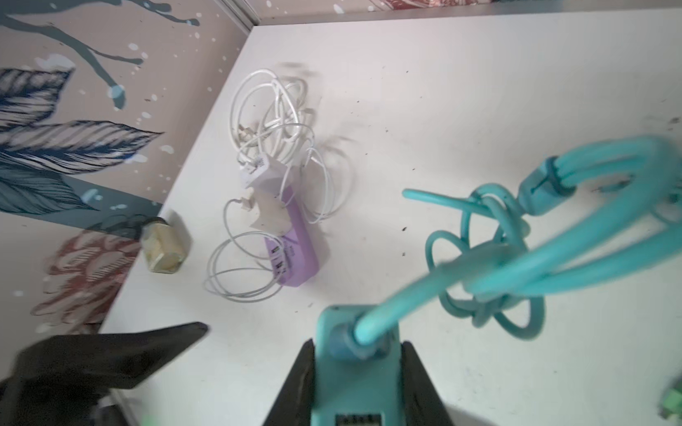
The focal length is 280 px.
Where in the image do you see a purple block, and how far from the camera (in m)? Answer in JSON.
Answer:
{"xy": [294, 248], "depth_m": 0.365}

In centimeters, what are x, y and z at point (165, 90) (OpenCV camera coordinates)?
(-37.4, -24.6, 60.6)

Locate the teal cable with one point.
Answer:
[499,253]

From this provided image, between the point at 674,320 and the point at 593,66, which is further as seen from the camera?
the point at 593,66

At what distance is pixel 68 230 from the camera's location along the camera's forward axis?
563 millimetres

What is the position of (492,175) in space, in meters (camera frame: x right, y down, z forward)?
(0.166, -0.039, 0.292)

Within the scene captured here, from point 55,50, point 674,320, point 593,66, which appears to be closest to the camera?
point 674,320

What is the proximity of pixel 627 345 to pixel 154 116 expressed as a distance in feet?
2.601

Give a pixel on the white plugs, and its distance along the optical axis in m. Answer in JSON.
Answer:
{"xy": [259, 174], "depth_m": 0.359}

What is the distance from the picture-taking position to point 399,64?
39.7 centimetres

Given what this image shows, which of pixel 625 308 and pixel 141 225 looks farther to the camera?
pixel 141 225

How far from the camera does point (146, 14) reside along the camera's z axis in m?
0.541

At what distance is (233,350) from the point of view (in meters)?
0.412

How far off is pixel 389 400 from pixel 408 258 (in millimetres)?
256

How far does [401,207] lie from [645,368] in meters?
0.238

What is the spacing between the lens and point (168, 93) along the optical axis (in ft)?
2.009

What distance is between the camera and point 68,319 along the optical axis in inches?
23.99

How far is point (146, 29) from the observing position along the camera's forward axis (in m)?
0.549

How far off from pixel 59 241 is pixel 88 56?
32.3 cm

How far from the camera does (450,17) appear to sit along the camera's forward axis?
0.373 meters
